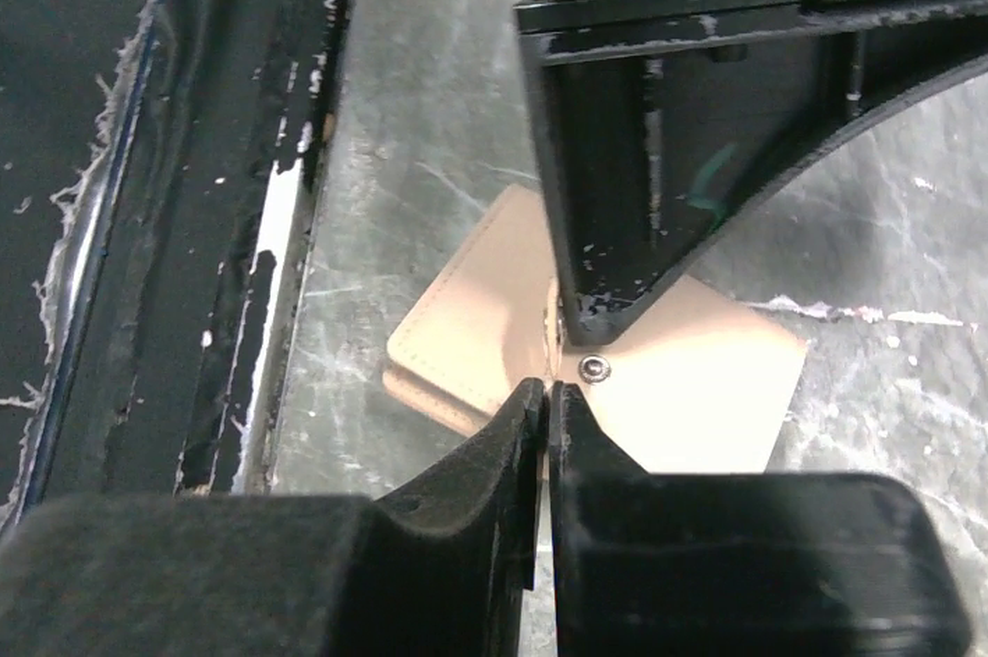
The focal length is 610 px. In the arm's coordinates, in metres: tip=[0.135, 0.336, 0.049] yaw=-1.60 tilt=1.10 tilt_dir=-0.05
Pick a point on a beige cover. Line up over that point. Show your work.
Beige cover: at (687, 402)
Going straight down, the gripper lands at: (551, 409)
Gap right in the image ≈ 0.038 m
Gap up in the image ≈ 0.000 m
Image right, in the arm's axes = (cos(yaw), sin(yaw)) = (cos(-1.60), sin(-1.60)) = (-0.029, -1.000)
Image up, in the arm's axes = (-sin(yaw), cos(yaw)) = (1.000, -0.029)
Move = gap right × image right + gap up × image up = 0.038 × (-0.029, -1.000) + 0.000 × (1.000, -0.029) = (-0.001, -0.038) m
New position = tip + move = (0.135, 0.336) + (-0.001, -0.038) = (0.134, 0.298) m
Distance to move = √((-0.001)² + (-0.038)²) = 0.038 m
Already lined up (within 0.02 m)? 0.038 ≥ 0.02, so no
